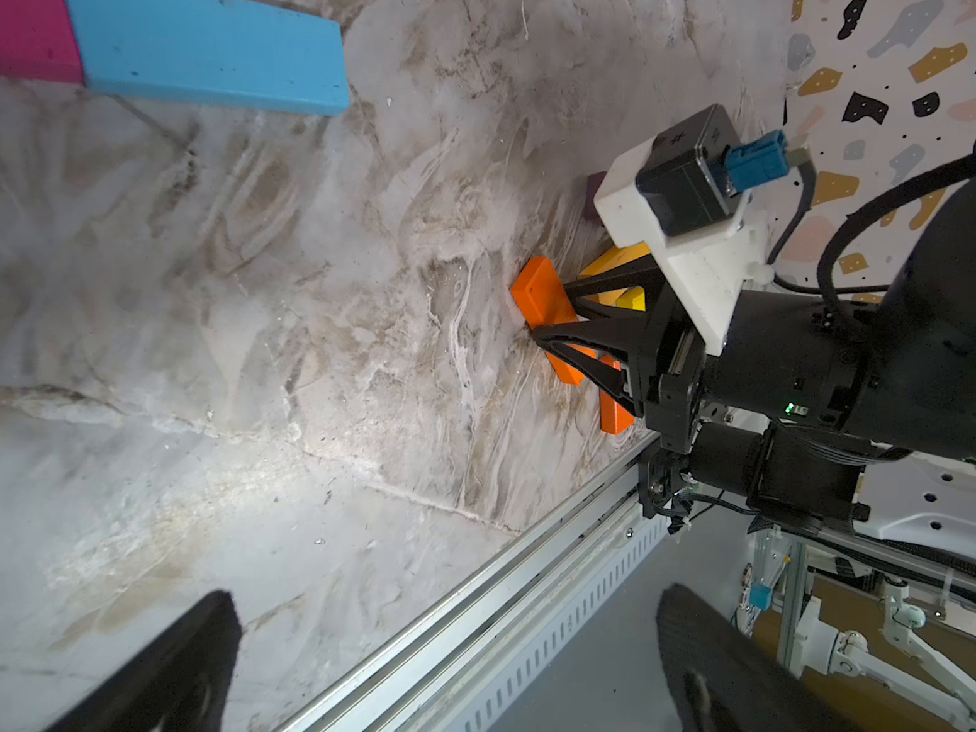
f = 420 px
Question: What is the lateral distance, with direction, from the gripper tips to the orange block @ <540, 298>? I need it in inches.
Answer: right by 2.3 inches

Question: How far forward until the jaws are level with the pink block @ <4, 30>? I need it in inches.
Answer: 3.0 inches

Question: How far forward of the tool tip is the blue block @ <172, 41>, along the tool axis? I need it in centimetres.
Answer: 10.2 centimetres

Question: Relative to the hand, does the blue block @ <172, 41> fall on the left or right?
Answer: left

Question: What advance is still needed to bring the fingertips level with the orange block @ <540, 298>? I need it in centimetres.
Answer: 19.4 centimetres

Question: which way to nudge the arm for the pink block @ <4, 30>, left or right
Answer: left

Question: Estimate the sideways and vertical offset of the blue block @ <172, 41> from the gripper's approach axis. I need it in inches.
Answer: left by 3.4 inches, up by 4.5 inches

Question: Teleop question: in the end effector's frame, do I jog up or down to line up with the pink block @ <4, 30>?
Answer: up

